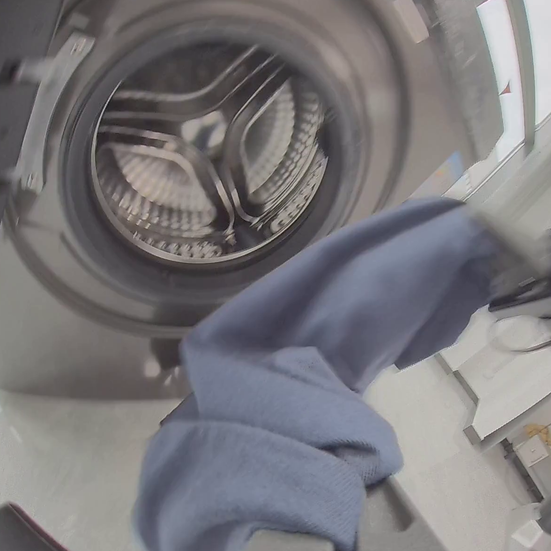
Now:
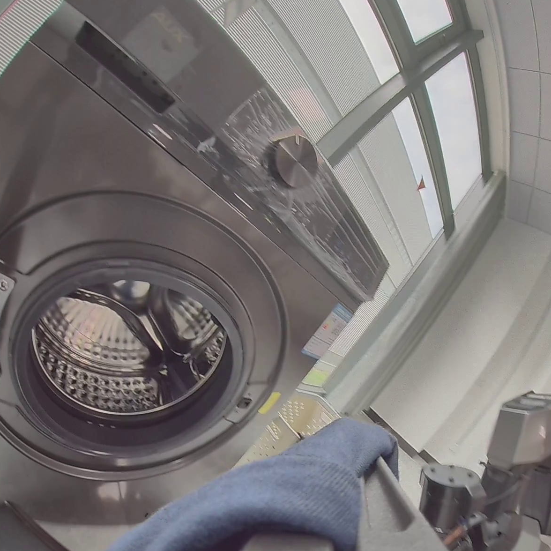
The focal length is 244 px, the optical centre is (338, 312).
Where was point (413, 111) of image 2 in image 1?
[506, 8]
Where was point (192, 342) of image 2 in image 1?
[264, 206]
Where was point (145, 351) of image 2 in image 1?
[212, 211]
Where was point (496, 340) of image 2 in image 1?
out of view
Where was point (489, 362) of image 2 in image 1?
hidden
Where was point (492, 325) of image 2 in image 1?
out of view
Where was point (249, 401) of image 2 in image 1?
hidden
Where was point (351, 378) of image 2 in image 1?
hidden
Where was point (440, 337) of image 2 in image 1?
hidden
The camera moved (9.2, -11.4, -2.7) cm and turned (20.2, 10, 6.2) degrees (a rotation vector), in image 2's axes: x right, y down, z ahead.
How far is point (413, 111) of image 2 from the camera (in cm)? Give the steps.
Match in image 1: (506, 8)
Lens distortion: too large to triangulate
Estimated depth: about 115.1 cm
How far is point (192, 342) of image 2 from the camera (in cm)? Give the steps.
Match in image 1: (264, 206)
Lens distortion: too large to triangulate
Estimated depth: about 59.0 cm
